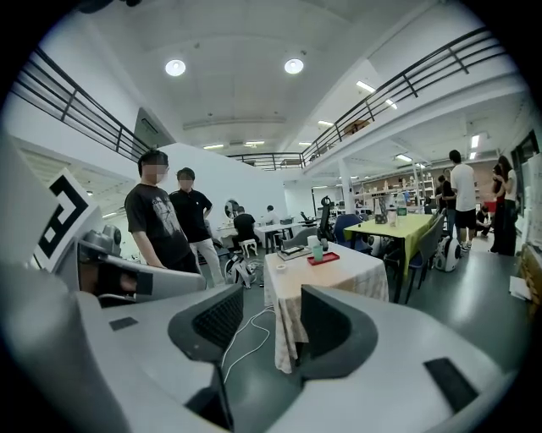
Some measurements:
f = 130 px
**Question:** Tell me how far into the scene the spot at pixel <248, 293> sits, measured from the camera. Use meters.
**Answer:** 1.54

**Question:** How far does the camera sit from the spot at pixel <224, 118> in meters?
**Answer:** 4.54

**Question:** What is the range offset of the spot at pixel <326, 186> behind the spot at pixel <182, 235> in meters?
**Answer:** 5.12

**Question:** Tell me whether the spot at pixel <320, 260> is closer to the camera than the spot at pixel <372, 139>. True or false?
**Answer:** True.

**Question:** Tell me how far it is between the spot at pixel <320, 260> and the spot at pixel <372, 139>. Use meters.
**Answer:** 3.44

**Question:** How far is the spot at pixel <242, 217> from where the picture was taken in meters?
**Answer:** 2.86

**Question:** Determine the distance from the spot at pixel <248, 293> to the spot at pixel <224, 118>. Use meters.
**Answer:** 6.44

